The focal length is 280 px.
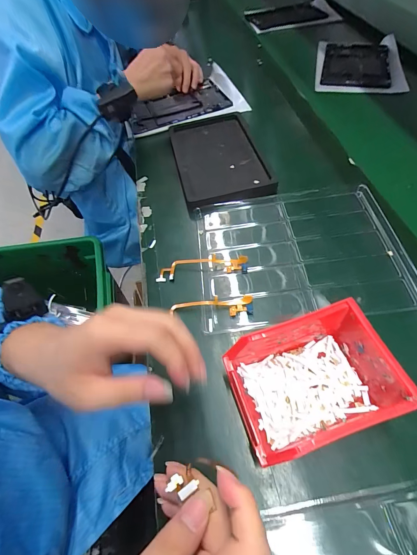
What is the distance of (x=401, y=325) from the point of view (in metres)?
0.317

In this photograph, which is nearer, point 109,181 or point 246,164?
point 246,164

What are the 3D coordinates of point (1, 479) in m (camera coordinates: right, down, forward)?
(-0.179, 0.176, 0.238)

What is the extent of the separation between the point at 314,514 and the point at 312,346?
0.505ft

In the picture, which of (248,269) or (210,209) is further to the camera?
(210,209)

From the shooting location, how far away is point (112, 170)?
758 mm

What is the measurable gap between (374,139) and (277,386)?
779mm

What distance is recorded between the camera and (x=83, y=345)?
0.609 feet

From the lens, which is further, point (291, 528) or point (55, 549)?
point (55, 549)

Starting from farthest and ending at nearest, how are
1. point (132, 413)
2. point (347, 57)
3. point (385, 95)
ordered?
point (347, 57)
point (385, 95)
point (132, 413)

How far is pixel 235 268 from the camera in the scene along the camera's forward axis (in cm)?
38.7

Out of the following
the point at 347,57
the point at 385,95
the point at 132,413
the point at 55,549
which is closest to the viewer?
the point at 55,549

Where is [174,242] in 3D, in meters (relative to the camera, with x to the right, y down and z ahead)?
(-0.053, -0.054, 0.439)

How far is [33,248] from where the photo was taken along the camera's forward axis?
684mm

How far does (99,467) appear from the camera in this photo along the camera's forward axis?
14.23 inches

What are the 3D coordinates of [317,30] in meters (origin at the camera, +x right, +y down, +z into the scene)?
(0.401, -0.903, 1.039)

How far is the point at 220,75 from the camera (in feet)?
2.409

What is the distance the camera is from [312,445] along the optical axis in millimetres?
206

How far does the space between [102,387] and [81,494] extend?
247mm

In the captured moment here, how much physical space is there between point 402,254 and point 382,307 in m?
0.108

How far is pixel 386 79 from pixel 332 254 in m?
0.565

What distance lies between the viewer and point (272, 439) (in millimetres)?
263

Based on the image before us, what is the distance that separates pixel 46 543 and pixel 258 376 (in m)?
0.254
